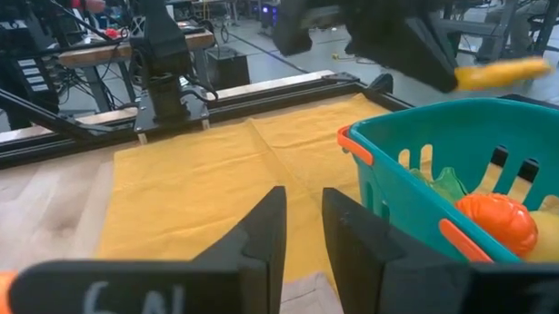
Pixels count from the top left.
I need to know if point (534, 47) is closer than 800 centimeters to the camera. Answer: yes
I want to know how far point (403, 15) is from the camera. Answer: 20.0 centimeters
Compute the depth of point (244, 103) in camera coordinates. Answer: 55.3 centimeters
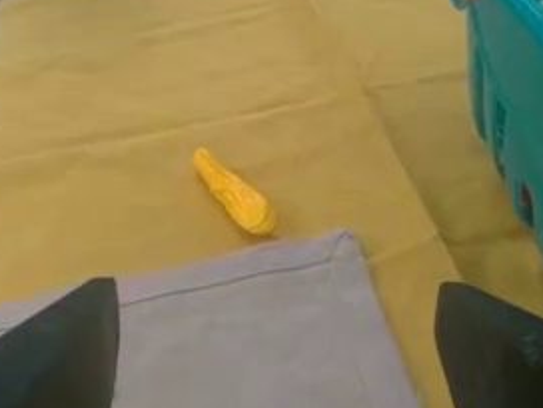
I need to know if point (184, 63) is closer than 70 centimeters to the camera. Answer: yes
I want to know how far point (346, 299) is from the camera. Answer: 24.2 centimeters
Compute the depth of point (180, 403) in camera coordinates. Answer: 22.6 centimeters
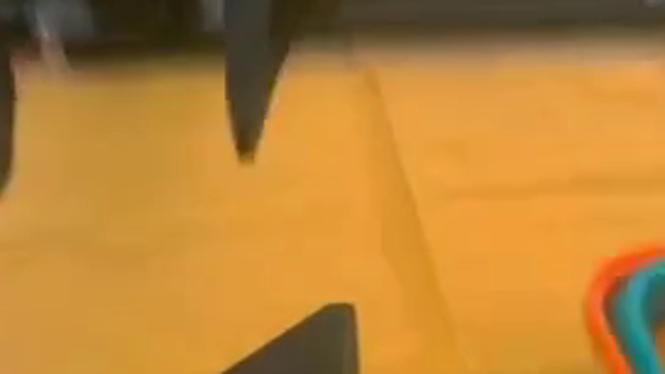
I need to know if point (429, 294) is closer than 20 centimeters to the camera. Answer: no
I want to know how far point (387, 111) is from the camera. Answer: 44.2 centimeters
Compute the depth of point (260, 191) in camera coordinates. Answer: 39.1 centimeters
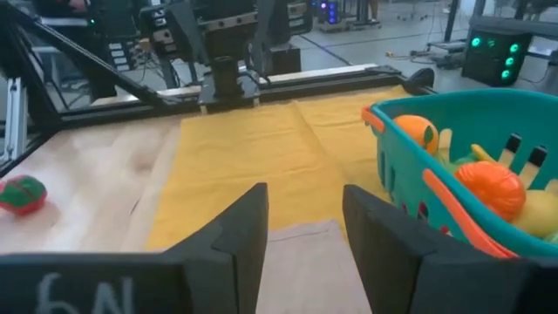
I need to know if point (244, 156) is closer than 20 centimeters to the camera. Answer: no
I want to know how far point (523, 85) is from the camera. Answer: 278.6 centimeters
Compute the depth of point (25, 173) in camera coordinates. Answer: 42.4 centimeters
